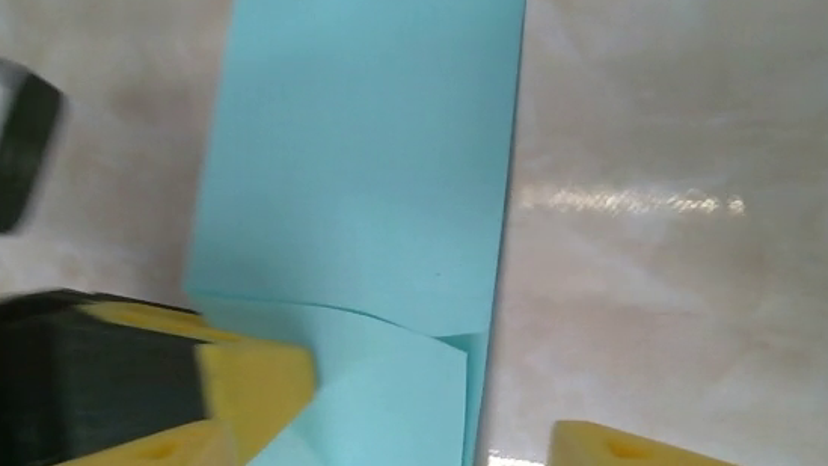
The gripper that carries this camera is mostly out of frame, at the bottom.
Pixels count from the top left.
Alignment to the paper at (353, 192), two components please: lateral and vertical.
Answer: Left by 1 centimetre; up by 1 centimetre.
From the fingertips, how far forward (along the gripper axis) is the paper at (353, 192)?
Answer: Roughly 9 centimetres.
